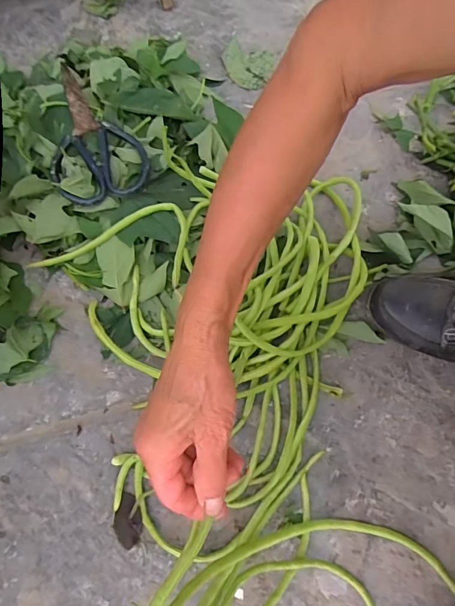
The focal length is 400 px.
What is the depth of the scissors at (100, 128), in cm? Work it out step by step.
Edge pixels: (61, 77), (149, 171)
True size across the view ≈ 14.5 cm
Size in pixels = √((149 − 61)² + (171 − 77)²) = 129 px
Depth = focal length × true size / size in pixels = 400 × 14.5 / 129 = 45.0 cm
